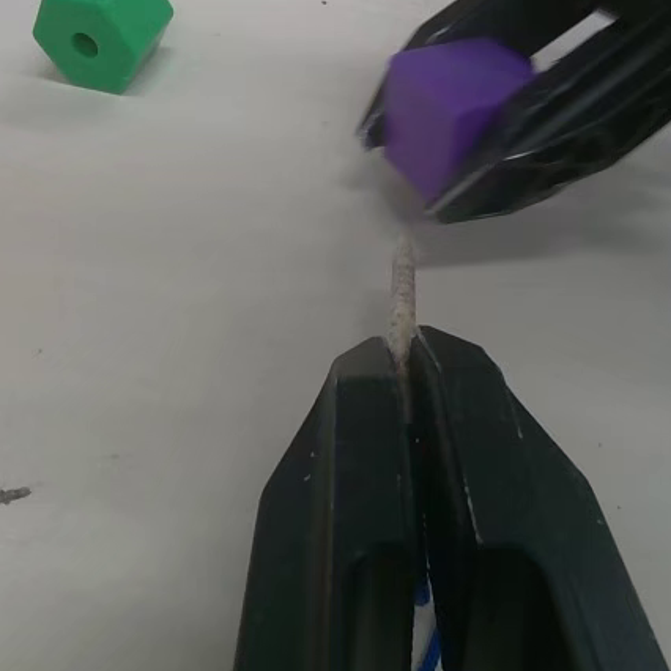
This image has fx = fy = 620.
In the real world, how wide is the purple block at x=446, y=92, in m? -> 0.038 metres
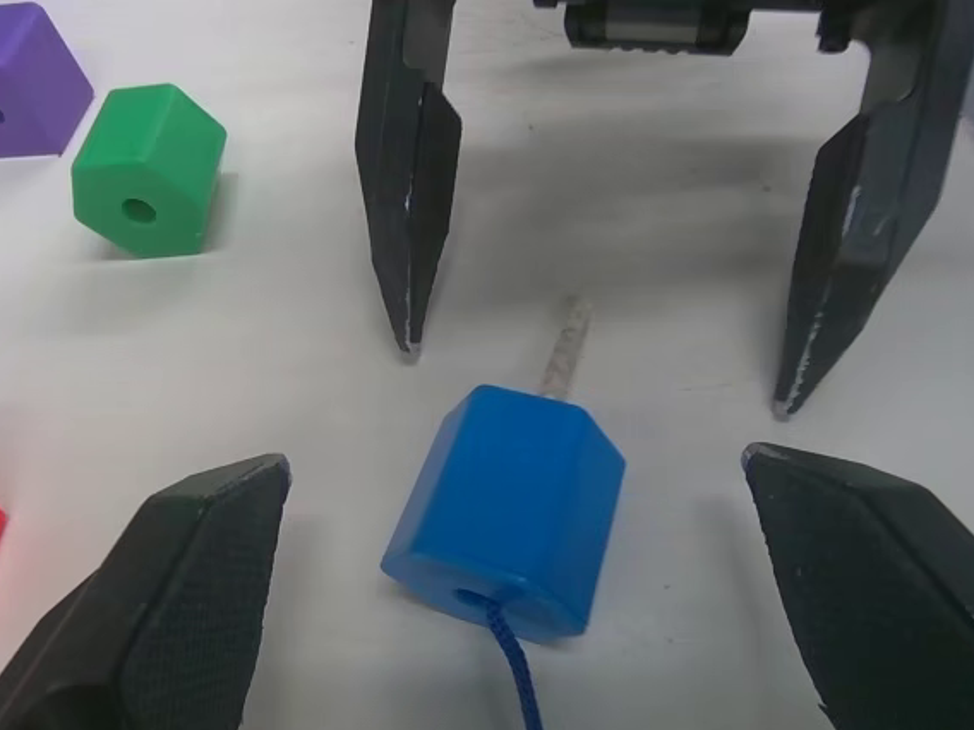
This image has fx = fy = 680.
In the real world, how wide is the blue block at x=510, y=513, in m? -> 0.031 metres
